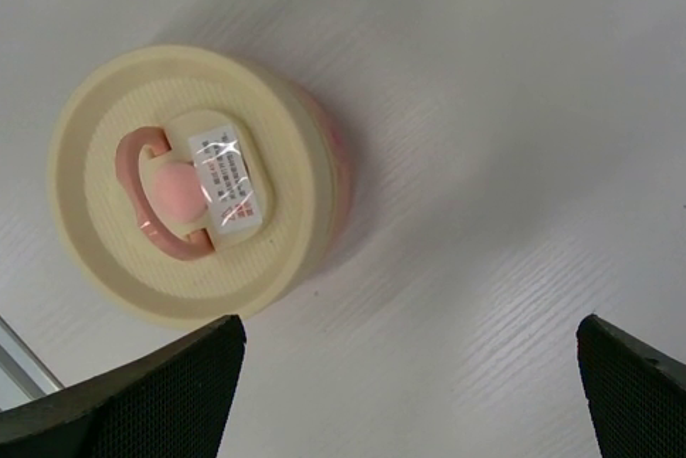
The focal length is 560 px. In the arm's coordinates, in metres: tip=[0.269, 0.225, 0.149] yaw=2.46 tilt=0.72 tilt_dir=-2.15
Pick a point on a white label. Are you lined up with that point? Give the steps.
White label: pixel (217, 159)
Spot straight below the gripper: (432, 249)
Error right in the image ≈ -0.082 m
Error up in the image ≈ 0.044 m
Image right, in the arm's axes = (cos(yaw), sin(yaw)) = (cos(2.46), sin(2.46)) = (-0.777, 0.630)
Image up, in the arm's axes = (-sin(yaw), cos(yaw)) = (-0.630, -0.777)
Move = error right × image right + error up × image up = -0.082 × (-0.777, 0.630) + 0.044 × (-0.630, -0.777) = (0.036, -0.086) m
Goal = tip + move = (0.269, 0.225) + (0.036, -0.086) = (0.305, 0.139) m
Distance to move = √(0.036² + (-0.086)²) = 0.093 m
Lined up (within 0.02 m)? 0.093 ≥ 0.02, so no
